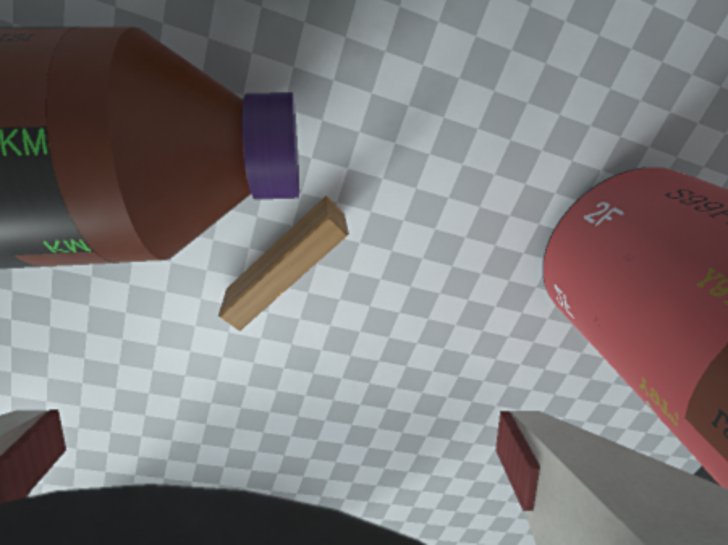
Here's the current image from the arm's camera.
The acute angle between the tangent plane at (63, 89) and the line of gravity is 52 degrees.
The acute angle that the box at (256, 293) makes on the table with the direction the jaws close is 43 degrees.
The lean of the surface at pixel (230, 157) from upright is 53 degrees.
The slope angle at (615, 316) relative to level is 90 degrees.
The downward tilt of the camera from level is 60 degrees.
